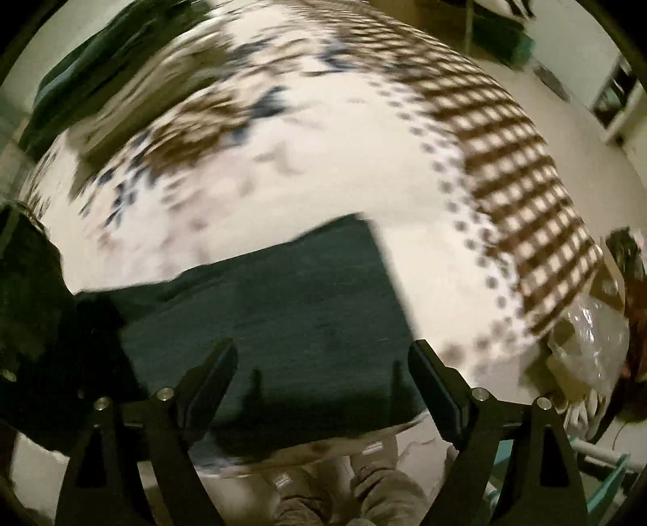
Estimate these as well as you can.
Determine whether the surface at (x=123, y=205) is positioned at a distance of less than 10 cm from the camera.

No.

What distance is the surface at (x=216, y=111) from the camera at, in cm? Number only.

24.3

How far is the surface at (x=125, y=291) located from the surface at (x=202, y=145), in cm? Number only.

17.7

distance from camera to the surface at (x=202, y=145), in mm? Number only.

229

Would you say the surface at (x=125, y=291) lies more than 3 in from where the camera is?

Yes.

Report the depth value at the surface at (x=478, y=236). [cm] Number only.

19.7

